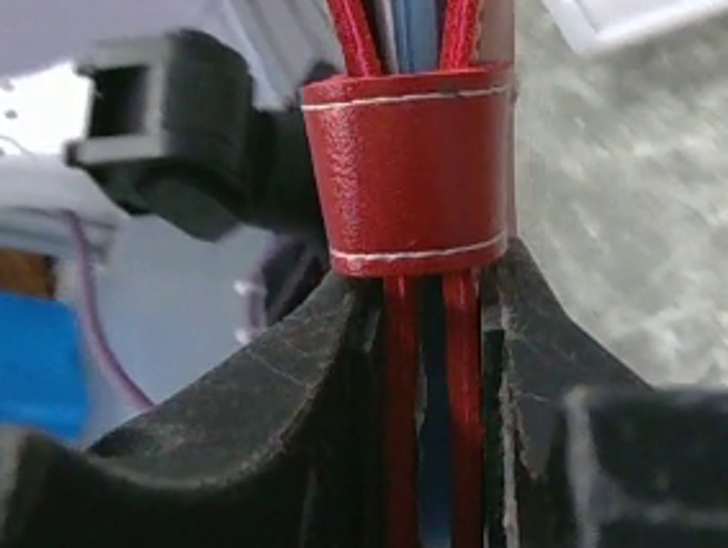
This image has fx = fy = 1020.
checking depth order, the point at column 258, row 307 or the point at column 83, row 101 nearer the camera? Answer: point at column 83, row 101
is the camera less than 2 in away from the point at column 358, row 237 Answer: No.
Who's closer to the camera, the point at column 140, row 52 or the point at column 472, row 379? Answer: point at column 472, row 379
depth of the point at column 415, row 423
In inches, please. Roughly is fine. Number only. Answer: 5
